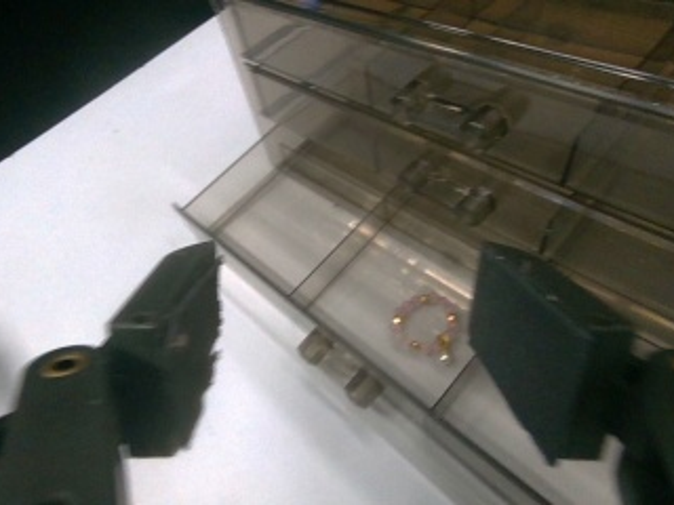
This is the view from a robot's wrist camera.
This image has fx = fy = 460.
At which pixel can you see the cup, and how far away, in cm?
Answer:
Cup not found
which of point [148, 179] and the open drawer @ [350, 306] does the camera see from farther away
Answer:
Point [148, 179]
